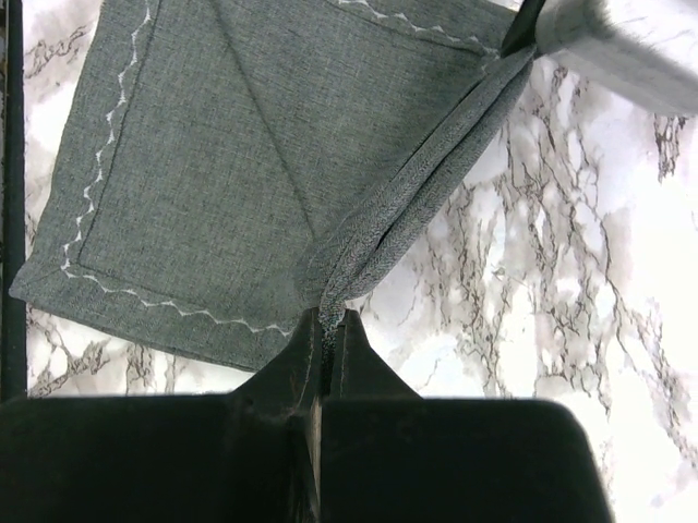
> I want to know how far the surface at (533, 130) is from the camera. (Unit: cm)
Around 25.6cm.
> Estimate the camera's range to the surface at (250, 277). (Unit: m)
Around 0.243m.
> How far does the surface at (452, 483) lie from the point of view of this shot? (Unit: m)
Around 0.030m.
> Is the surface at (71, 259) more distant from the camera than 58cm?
No.
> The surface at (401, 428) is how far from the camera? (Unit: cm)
Around 3.2cm.
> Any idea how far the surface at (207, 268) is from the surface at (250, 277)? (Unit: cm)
Around 2.4cm.
